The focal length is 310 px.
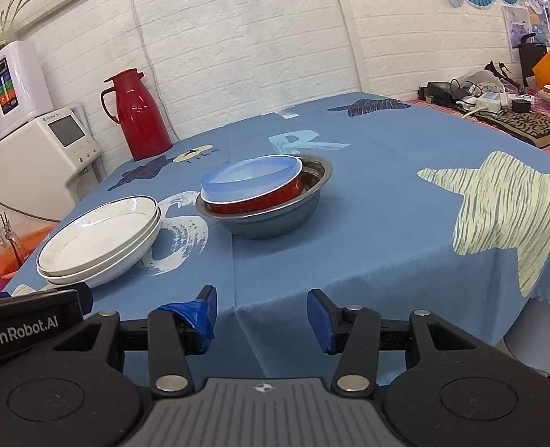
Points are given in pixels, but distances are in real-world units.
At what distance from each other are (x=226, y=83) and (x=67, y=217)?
652 mm

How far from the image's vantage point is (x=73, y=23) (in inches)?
29.38

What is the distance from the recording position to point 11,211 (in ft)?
2.548

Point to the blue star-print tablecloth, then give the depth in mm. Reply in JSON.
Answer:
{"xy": [390, 217], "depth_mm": 285}

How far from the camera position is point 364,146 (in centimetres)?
46.9

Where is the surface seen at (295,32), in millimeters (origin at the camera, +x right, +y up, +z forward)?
(73, 635, 894)

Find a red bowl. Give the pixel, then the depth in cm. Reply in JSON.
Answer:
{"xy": [261, 201], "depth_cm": 27.6}

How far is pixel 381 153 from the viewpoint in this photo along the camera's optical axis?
1.418 ft

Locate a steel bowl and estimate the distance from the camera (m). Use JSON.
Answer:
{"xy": [278, 219], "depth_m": 0.285}

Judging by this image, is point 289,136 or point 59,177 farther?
point 59,177

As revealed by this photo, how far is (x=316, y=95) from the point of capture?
1.002 metres

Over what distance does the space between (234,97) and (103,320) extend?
1.004m

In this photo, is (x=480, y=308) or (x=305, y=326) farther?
(x=480, y=308)

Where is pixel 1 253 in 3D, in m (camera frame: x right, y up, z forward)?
(-0.842, -0.097, 0.672)

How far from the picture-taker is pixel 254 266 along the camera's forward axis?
0.276 meters

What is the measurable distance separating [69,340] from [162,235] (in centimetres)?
32.8

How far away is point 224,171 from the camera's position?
35.2 centimetres

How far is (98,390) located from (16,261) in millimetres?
1008

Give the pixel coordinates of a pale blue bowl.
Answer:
(251, 178)

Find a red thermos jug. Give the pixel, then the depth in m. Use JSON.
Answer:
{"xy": [139, 116], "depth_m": 0.853}

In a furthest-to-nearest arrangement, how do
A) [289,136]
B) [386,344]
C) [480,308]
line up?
[289,136]
[480,308]
[386,344]

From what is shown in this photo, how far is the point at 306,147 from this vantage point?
53.8 cm
